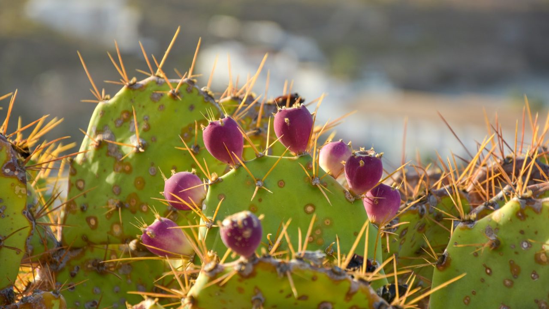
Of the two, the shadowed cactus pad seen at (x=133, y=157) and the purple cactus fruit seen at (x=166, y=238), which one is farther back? The shadowed cactus pad
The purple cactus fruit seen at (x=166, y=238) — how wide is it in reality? ~33 millimetres
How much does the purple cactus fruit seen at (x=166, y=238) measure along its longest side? ~50 millimetres
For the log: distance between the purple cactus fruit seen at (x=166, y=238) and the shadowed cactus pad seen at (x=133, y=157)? ~210 millimetres
